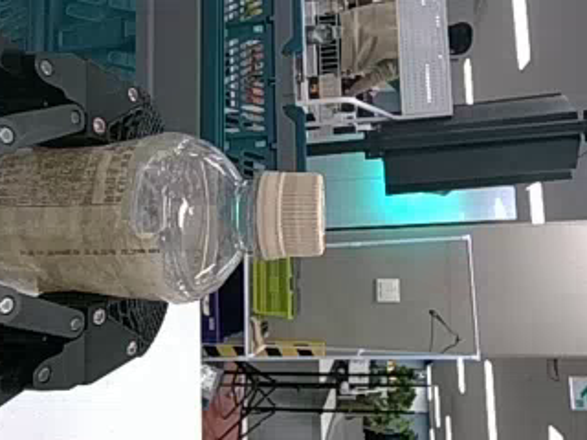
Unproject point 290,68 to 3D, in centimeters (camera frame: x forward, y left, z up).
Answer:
(56.5, 0.3, 21.5)

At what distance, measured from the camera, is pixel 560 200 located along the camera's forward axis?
3.099 metres

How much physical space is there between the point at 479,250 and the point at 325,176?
0.948 m

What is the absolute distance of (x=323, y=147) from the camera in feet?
5.068

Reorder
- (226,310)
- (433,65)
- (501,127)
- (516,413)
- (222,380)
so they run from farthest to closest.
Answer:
(516,413) → (222,380) → (226,310) → (433,65) → (501,127)

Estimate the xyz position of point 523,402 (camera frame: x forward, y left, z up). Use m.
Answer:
(3.088, -1.843, -1.461)

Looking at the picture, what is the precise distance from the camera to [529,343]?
6.550ft

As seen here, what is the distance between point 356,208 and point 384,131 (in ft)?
2.638

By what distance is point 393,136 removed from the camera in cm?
149.1

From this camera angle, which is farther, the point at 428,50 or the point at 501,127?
the point at 428,50

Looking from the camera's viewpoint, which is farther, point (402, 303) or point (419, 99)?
point (402, 303)

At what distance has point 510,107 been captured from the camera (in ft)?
4.909

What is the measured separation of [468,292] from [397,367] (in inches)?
70.02

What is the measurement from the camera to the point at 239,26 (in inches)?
23.17

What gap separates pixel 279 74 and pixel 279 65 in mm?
14

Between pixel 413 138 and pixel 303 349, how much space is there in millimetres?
1319

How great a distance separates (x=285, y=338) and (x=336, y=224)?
720 millimetres

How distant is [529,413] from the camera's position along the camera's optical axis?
9.969 ft

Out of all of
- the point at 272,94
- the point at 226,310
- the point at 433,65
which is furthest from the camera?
the point at 226,310

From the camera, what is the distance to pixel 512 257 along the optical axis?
2054 mm

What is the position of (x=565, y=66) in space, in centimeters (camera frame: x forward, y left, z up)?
(309.8, -220.7, 124.1)

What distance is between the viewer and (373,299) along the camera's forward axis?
219.9 cm
